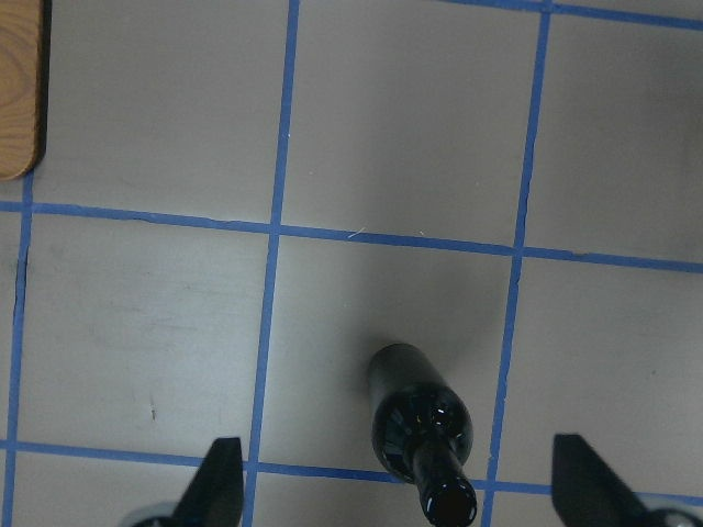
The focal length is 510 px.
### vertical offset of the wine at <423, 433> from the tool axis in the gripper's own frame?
down by 0.069 meters

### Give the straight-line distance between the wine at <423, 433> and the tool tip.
0.181 meters

